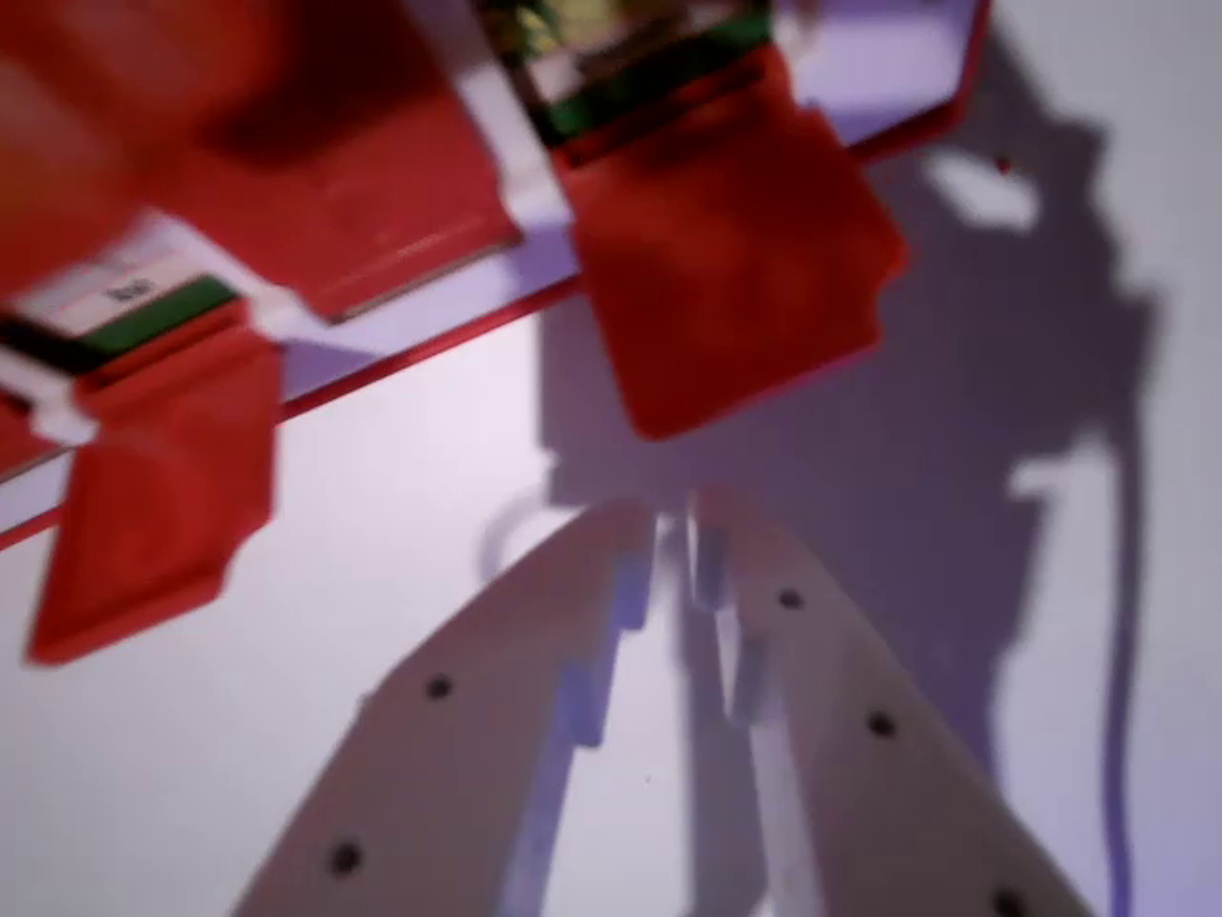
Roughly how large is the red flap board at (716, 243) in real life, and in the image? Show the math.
Actual size ≈ 2.8 cm
Opposite edges: (593, 302), (860, 175)
Size in the image = √((860 - 593)² + (302 - 175)²) = 296 px
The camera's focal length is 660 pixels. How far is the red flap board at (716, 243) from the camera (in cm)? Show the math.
Depth = focal length · actual size / size in the image = 660 · 2.8 / 296 = 6.2 cm
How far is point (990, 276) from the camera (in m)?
0.094
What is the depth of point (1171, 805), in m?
0.132
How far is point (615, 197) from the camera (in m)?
0.071
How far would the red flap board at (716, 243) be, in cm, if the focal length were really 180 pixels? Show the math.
Depth = focal length · actual size / size in the image = 180 · 2.8 / 296 = 1.7 cm
